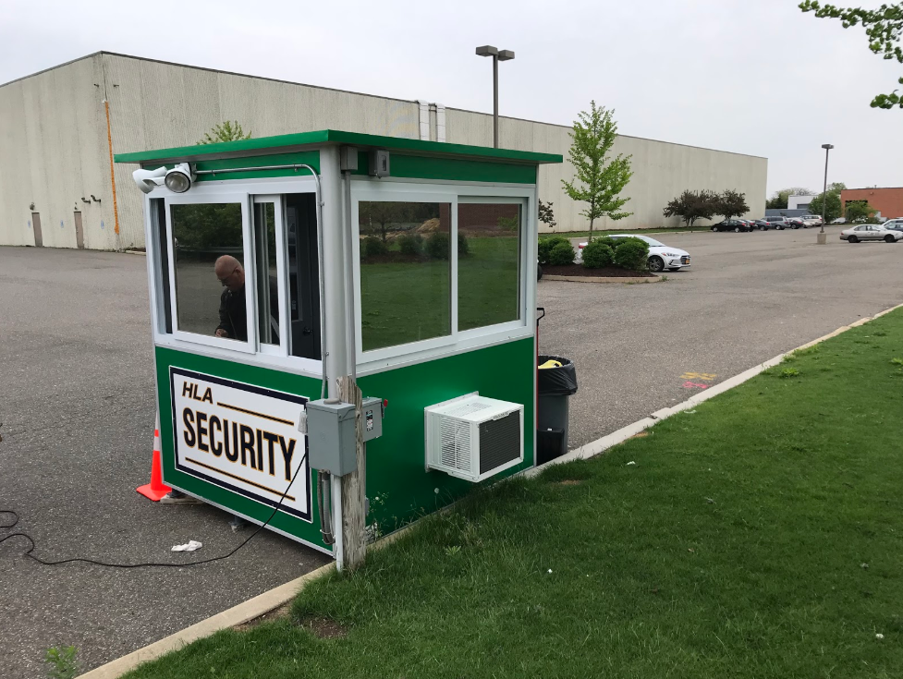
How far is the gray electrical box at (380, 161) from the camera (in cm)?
432.0
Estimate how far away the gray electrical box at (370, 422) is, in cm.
435.9
